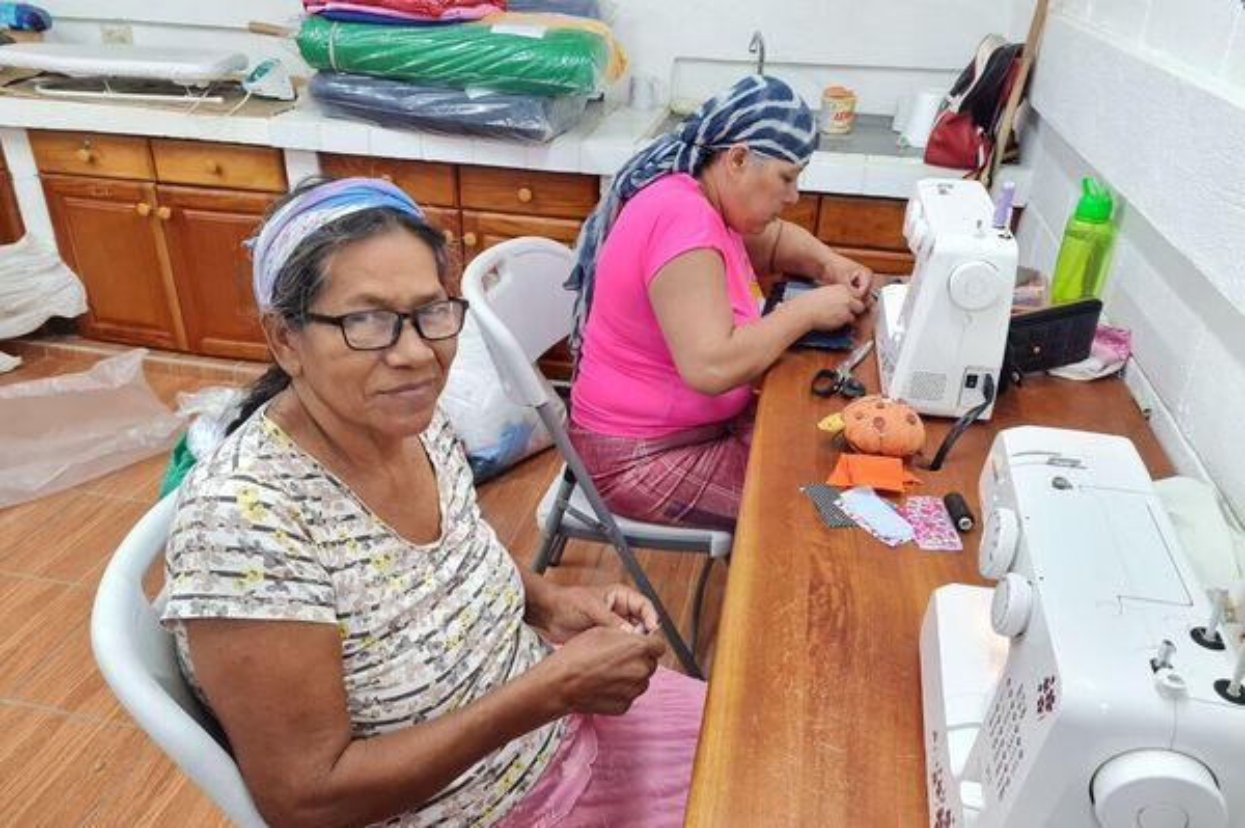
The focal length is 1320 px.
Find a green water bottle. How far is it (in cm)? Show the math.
Position in the image: (1084, 247)
Edges: (1071, 299), (1098, 183)
Span in pixels = √((1098 − 1071)² + (299 − 183)²) = 119 px
Real span ≈ 20.5 cm
Distance = focal length × real span / span in pixels = 1320 × 20.5 / 119 = 227.4 cm
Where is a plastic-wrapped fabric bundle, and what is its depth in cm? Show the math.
Position in the image: (463, 54)
Edges: (297, 38), (609, 63)
Span in pixels = √((609 − 297)² + (63 − 38)²) = 313 px
Real span ≈ 71.5 cm
Distance = focal length × real span / span in pixels = 1320 × 71.5 / 313 = 301.5 cm
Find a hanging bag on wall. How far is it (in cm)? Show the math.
Position in the image: (974, 106)
Edges: (947, 164), (1005, 42)
Span in pixels = √((1005 − 947)² + (164 − 42)²) = 135 px
Real span ≈ 29.6 cm
Distance = focal length × real span / span in pixels = 1320 × 29.6 / 135 = 289.4 cm
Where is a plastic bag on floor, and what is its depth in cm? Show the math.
Position in the image: (488, 409)
Edges: (467, 314), (511, 465)
Span in pixels = √((511 − 467)² + (465 − 314)²) = 157 px
Real span ≈ 37.0 cm
Distance = focal length × real span / span in pixels = 1320 × 37.0 / 157 = 311.1 cm
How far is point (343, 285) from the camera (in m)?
1.54
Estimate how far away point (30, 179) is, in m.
3.48
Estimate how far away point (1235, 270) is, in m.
1.76
